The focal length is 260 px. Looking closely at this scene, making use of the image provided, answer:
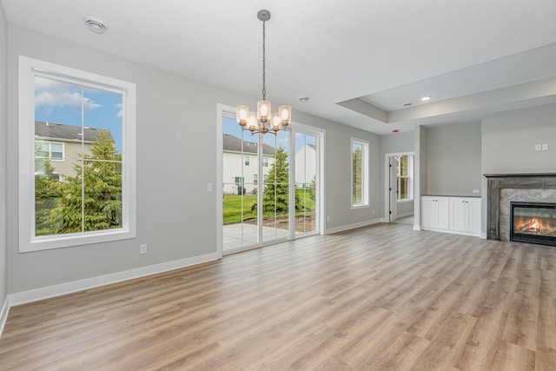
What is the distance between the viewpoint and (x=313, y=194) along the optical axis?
6.38 m

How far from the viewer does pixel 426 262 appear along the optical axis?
4090mm

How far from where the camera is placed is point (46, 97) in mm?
2953

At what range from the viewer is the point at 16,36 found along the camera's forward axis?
2689 millimetres

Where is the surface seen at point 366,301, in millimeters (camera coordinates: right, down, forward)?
(919, 1213, 2750)

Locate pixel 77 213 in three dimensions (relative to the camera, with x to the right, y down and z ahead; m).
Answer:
(-2.39, 0.33, 3.16)

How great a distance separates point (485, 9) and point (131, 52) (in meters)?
3.80

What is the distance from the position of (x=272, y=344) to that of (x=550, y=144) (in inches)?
257

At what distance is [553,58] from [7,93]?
6752 mm

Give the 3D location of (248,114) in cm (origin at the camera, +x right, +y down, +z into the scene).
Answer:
(-33, -78, 291)

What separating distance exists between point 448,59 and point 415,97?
2.29m

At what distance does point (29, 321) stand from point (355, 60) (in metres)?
4.48

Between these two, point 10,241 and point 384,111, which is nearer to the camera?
point 10,241

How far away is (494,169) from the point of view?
18.8ft

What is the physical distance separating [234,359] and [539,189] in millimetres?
6427

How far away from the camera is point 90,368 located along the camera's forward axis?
1.76 m

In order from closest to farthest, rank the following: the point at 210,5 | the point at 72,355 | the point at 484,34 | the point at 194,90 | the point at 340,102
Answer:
the point at 72,355 < the point at 210,5 < the point at 484,34 < the point at 194,90 < the point at 340,102

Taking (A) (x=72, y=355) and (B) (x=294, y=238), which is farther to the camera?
(B) (x=294, y=238)

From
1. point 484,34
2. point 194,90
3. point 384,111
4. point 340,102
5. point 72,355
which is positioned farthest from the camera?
point 384,111

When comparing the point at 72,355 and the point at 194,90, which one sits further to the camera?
the point at 194,90

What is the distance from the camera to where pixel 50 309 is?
2.60 m

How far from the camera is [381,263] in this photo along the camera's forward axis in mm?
4051

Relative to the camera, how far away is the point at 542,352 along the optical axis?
6.27 feet
